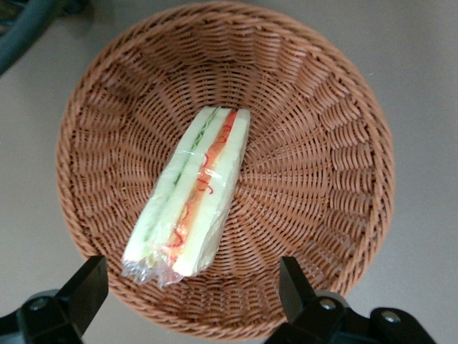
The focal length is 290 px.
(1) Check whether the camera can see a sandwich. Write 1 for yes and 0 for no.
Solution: 1
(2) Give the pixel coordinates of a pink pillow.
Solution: No pink pillow in this image
